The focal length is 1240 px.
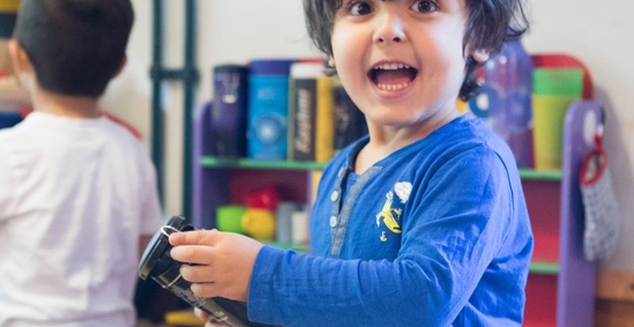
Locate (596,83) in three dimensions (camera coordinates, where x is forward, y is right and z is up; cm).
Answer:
(273, 60, 17)

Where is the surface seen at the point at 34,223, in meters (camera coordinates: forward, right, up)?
(2.16, -0.50, -0.11)

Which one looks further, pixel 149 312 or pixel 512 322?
pixel 149 312

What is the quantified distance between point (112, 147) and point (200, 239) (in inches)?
38.4

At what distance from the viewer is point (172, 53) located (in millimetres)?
3415

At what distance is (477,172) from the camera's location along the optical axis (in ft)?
4.57

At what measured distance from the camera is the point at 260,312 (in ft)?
4.30

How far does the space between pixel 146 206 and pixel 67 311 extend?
0.29 meters

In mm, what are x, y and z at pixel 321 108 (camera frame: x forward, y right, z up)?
(2901, 10, 129)

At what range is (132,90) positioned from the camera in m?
3.48

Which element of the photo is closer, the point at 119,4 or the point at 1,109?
the point at 119,4

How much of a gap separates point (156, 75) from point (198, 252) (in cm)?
213

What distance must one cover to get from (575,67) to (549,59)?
0.20 feet

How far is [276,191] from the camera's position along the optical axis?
316 centimetres

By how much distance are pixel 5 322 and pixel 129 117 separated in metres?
1.39

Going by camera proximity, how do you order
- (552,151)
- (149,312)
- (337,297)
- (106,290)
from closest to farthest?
(337,297)
(106,290)
(552,151)
(149,312)

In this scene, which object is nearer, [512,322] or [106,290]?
[512,322]

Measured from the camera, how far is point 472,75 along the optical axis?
1698 mm

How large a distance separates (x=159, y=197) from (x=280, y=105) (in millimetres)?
641

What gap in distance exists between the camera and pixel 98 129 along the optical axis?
224cm

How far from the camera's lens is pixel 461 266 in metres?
1.33

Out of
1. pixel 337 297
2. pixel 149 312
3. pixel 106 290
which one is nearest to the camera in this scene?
pixel 337 297

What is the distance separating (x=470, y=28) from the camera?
1.51 m
